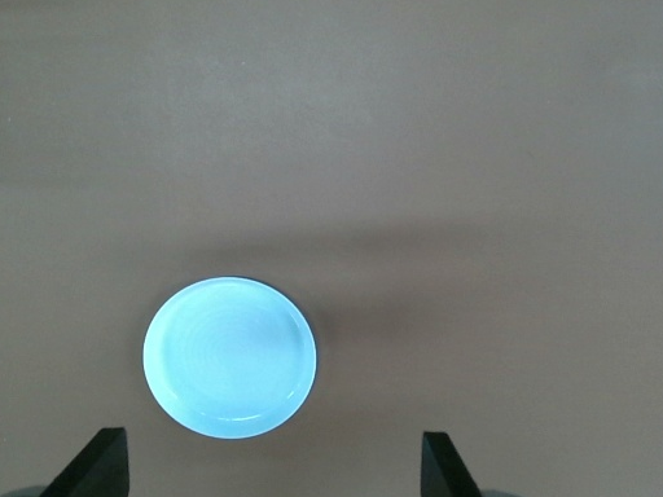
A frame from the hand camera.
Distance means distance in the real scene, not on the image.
[INFO] point (661, 34) to point (490, 34) dist: 17.5 centimetres
[INFO] Euclidean distance point (247, 223) to point (273, 65): 16.0 centimetres
[INFO] estimated depth of point (646, 347): 58.0 centimetres
[INFO] distance camera to point (38, 478): 55.5 centimetres
[INFO] point (661, 34) distance from lens: 52.1 centimetres
[INFO] point (273, 65) camera distance: 49.9 centimetres
[INFO] point (490, 34) distance from viewpoint: 50.9 centimetres
[INFO] point (579, 276) camera depth: 55.9 centimetres
